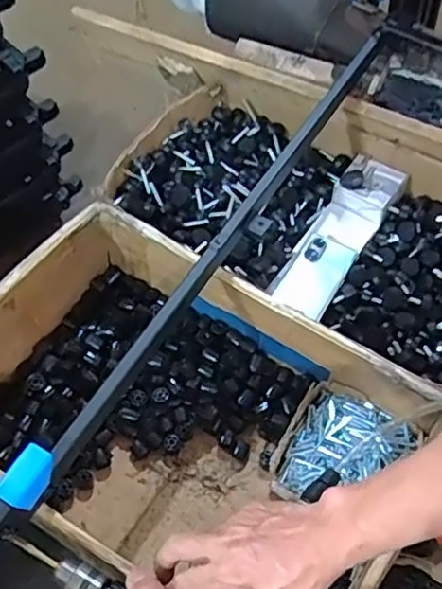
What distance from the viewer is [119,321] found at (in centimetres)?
87.5

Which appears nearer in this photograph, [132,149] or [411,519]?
[411,519]

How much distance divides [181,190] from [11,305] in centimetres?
31.9

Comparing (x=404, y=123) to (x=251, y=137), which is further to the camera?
(x=251, y=137)

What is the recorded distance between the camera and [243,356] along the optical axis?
2.752 ft

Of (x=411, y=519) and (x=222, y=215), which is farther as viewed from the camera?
(x=222, y=215)

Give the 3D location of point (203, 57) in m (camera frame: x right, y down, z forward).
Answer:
(-0.023, -0.353, 0.998)

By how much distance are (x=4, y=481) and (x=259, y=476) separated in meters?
0.340

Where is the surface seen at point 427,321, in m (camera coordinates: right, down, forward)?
(0.281, 0.038, 0.851)

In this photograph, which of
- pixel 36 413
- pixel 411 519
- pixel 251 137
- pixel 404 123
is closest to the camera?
pixel 411 519

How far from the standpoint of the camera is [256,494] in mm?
775

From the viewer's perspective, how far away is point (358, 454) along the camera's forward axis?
742 millimetres

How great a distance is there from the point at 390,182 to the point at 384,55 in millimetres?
204

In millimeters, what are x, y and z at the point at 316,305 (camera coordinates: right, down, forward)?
(130, 16, 858)

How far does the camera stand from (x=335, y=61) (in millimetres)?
1062

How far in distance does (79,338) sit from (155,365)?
107 mm

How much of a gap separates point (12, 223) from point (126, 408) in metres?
0.988

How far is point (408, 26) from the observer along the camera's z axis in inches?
37.31

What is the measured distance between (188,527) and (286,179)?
53.0 cm

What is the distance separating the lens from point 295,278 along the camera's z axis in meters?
0.890

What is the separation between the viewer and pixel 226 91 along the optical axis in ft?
3.390

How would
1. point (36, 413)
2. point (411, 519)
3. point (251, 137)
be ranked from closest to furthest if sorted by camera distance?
point (411, 519) < point (36, 413) < point (251, 137)

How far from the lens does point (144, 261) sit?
860 mm
